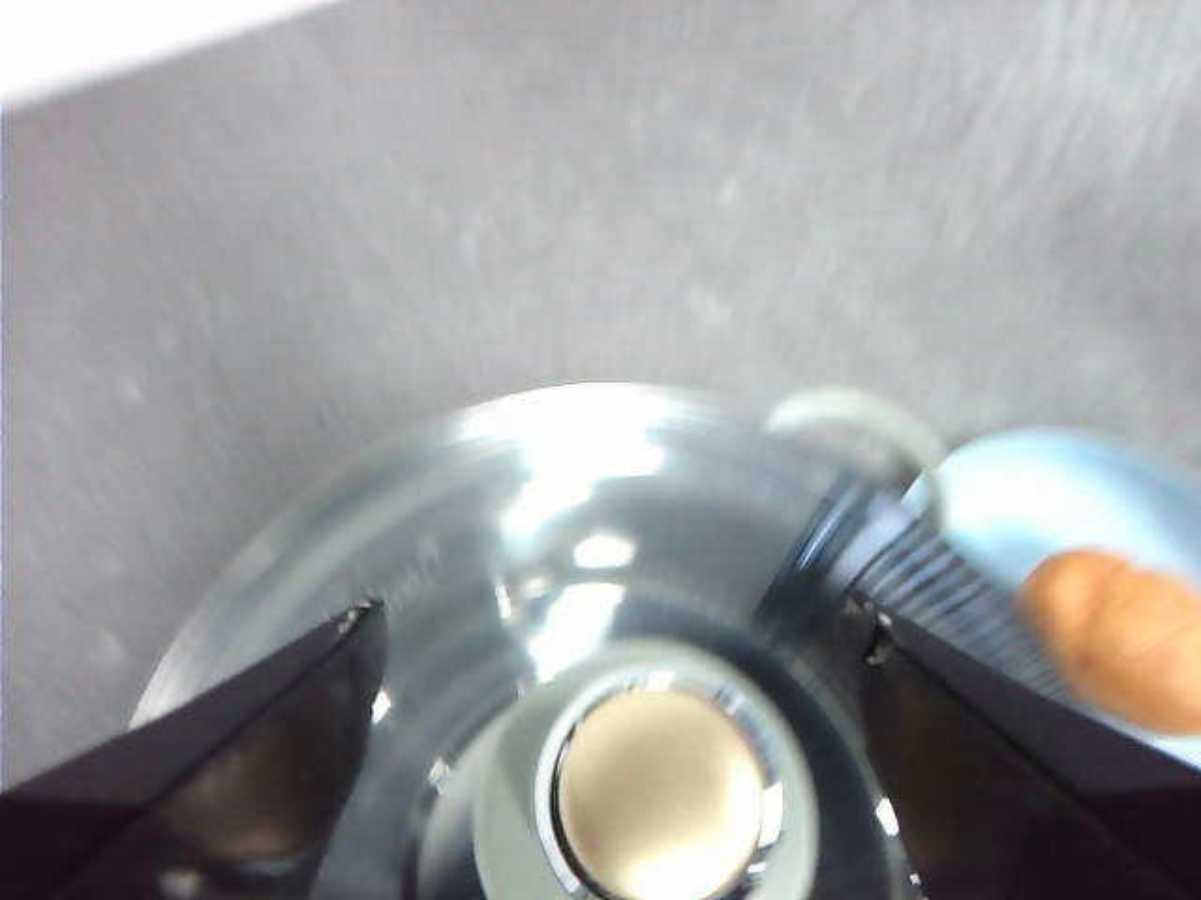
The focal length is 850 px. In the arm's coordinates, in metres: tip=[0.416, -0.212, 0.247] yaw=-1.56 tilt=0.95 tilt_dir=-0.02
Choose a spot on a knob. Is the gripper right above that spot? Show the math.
Knob: pixel (661, 784)
Where the gripper would land: (604, 706)
Gap right in the picture: about 0.011 m
Gap up in the picture: about -0.015 m
Picture right, in the arm's axes = (cos(yaw), sin(yaw)) = (cos(-1.56), sin(-1.56)) = (0.011, -1.000)
Picture up, in the arm's axes = (-sin(yaw), cos(yaw)) = (1.000, 0.011)
Move = gap right * picture right + gap up * picture up = 0.011 * (0.011, -1.000) + (-0.015) * (1.000, 0.011) = (-0.015, -0.011) m
New position = tip + move = (0.416, -0.212) + (-0.015, -0.011) = (0.401, -0.223) m
Length of the move = sqrt((-0.015)^2 + (-0.011)^2) = 0.019 m
Lined up (within 0.02 m)? 0.019 < 0.02, so yes
